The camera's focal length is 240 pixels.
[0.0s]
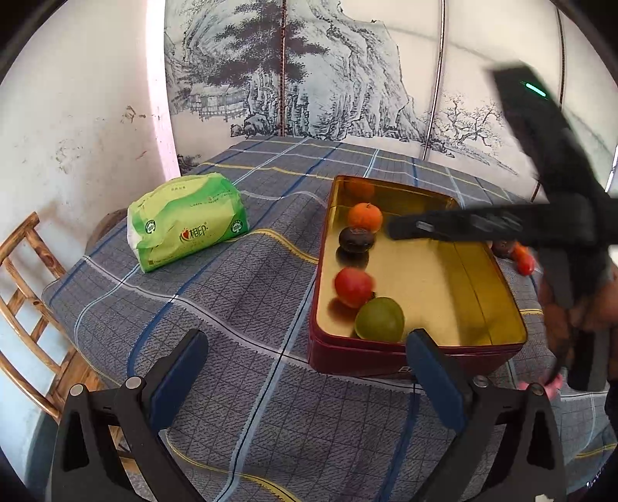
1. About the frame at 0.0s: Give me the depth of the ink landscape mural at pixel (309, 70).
564mm
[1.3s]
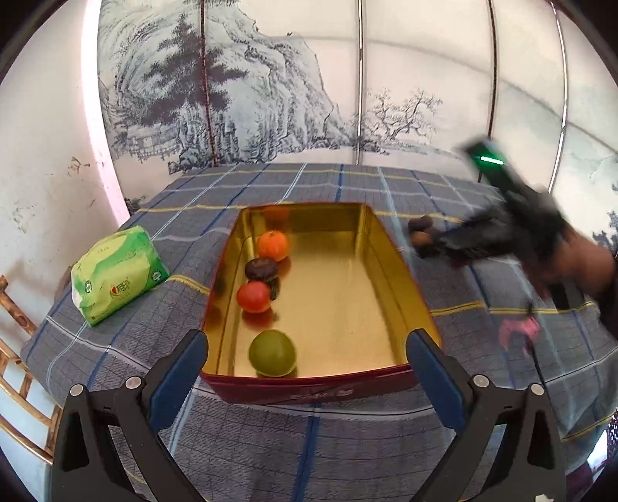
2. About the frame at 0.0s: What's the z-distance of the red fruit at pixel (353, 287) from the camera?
193mm
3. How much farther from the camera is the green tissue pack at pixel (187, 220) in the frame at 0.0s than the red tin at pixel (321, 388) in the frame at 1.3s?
79mm
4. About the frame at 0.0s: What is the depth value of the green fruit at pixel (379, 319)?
157mm
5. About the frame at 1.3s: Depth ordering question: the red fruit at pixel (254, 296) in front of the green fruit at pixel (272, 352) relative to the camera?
no
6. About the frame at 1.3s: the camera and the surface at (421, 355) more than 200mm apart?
no
